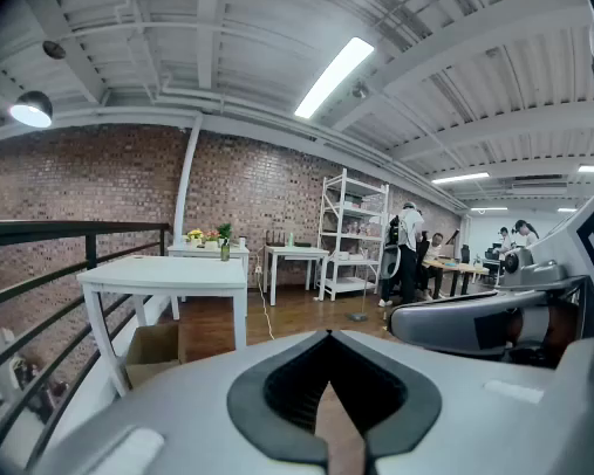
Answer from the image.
The spot at pixel (389, 115) is how far from the camera, in m? Digits only. -> 2.07
Looking at this photo, what's the depth of the white table at (165, 279), in m? Digits only. Don't guess: give 'skip' if it isn't shown. -> 0.65
The spot at pixel (277, 162) is less than 6m from camera, true? True or false? -> True
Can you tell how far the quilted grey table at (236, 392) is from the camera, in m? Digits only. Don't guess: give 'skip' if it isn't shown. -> skip
